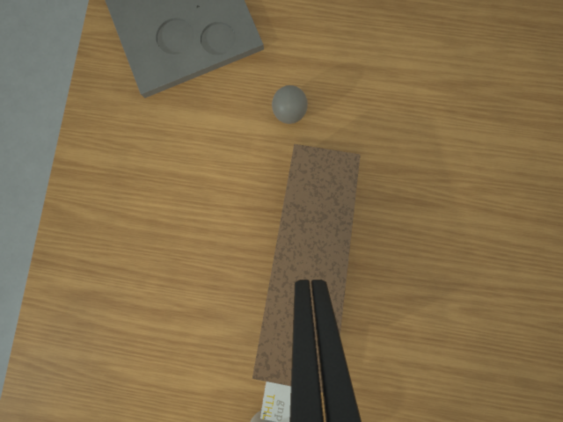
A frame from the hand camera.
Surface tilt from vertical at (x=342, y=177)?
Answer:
81 degrees
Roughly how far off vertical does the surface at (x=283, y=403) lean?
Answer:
90 degrees
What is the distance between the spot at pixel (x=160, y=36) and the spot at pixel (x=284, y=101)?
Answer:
0.21 m
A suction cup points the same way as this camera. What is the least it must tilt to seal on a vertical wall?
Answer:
85 degrees
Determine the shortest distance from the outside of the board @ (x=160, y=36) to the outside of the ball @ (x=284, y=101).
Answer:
0.08 m
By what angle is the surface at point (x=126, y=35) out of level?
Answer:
0 degrees
